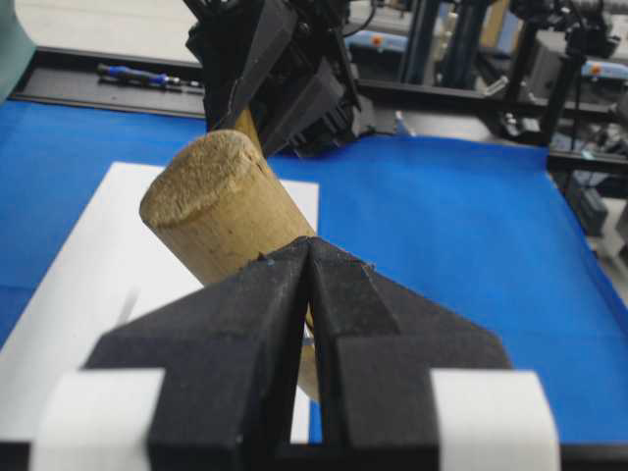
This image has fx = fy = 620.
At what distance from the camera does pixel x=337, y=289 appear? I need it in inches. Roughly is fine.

Looks like 5in.

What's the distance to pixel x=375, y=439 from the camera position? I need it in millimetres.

Estimated at 66mm.

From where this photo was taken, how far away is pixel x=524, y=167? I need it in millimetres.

Roughly 759mm from the viewpoint.

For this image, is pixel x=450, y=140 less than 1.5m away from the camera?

Yep

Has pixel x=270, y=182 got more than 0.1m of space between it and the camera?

Yep

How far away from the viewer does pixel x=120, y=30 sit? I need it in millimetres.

Depth: 2946mm.

